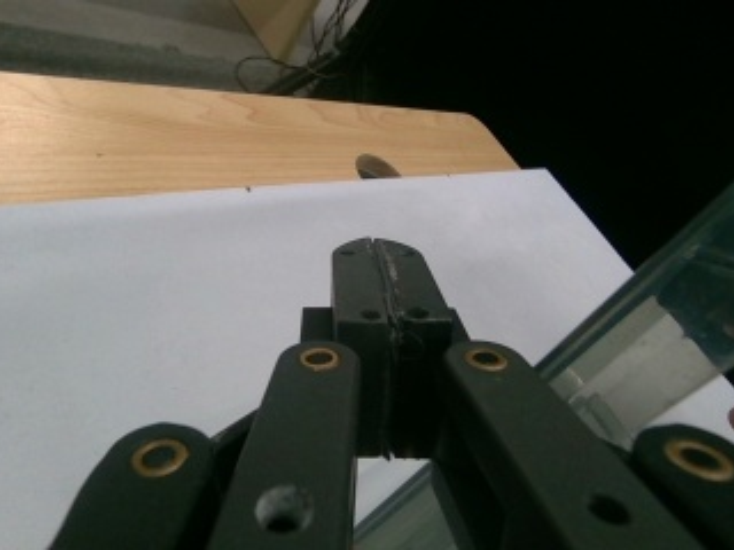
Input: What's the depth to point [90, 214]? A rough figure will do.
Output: That's 19 cm.
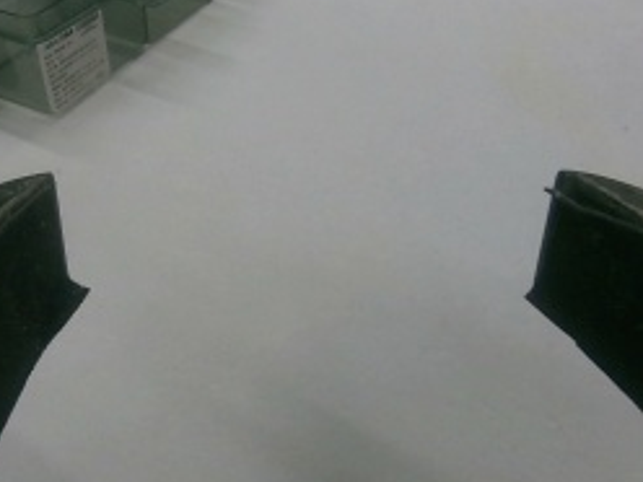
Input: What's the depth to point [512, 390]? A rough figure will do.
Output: That's 15 cm.
